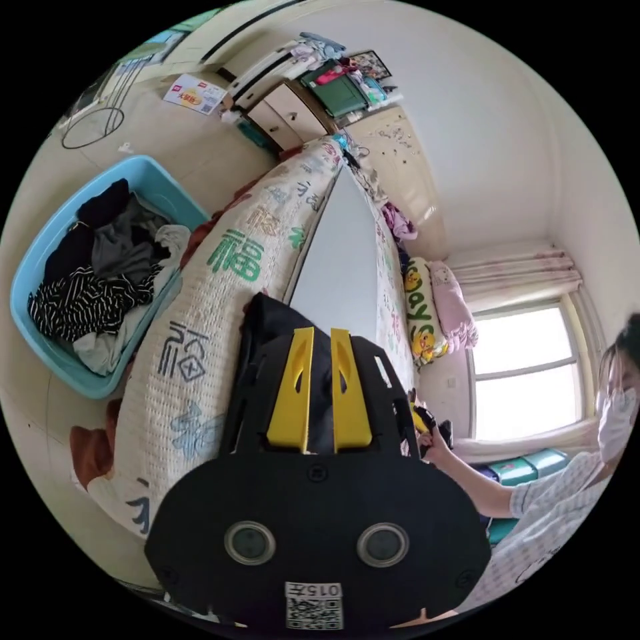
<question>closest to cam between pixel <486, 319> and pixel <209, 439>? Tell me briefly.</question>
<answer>Out of pixel <486, 319> and pixel <209, 439>, closest to the camera is pixel <209, 439>.</answer>
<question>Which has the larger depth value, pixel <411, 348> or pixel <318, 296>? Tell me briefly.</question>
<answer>Ranking pixel <411, 348> and pixel <318, 296> by depth, the farther comes out as pixel <411, 348>.</answer>
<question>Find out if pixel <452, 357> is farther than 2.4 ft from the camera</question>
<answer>yes</answer>
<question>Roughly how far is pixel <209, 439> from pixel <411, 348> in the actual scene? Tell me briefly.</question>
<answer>The straight-line distance between pixel <209, 439> and pixel <411, 348> is 5.7 ft.</answer>
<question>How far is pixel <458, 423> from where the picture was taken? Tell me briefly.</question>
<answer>Pixel <458, 423> sits 4.8 ft from the camera.</answer>
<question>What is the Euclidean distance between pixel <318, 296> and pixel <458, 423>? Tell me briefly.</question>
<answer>As the crow flies, pixel <318, 296> to pixel <458, 423> is 6.7 ft.</answer>
